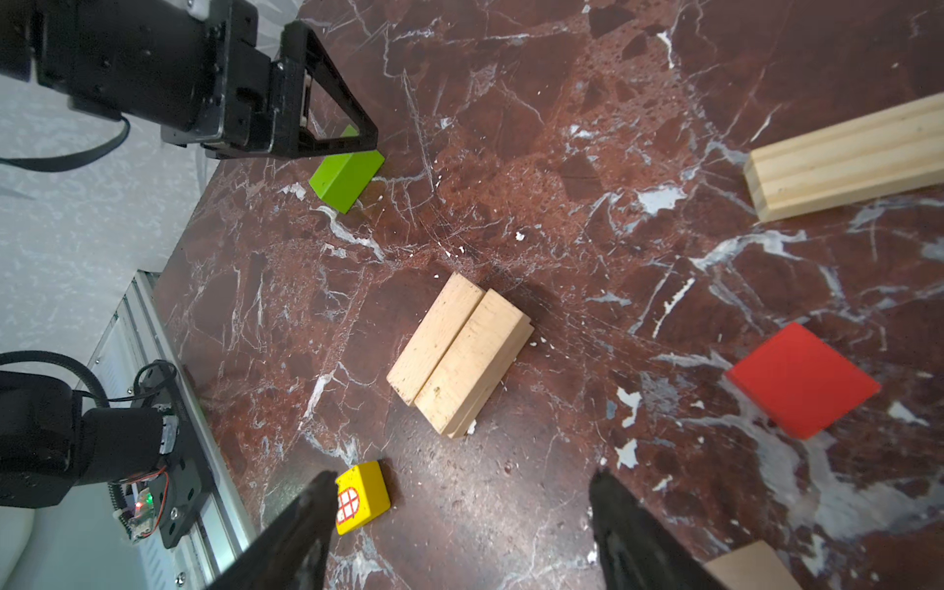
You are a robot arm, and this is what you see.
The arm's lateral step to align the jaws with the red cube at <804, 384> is 13.1 centimetres to the right.
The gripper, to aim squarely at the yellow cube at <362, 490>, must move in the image down.
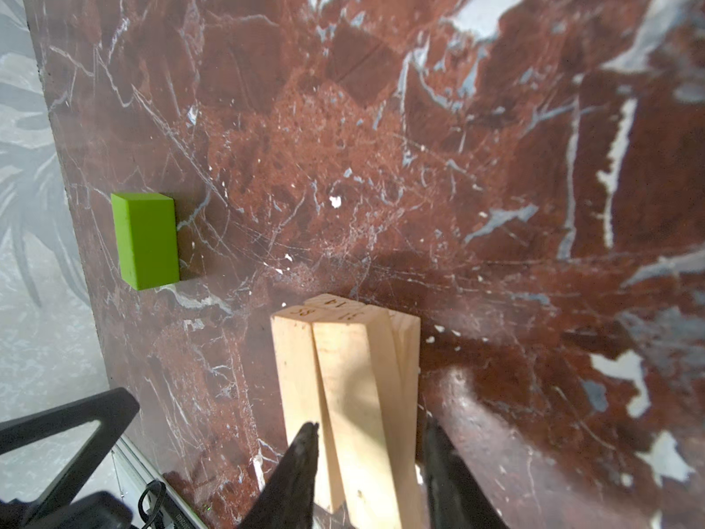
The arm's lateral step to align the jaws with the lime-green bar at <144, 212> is 14.9 centimetres to the left.
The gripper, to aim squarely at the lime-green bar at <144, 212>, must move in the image up.
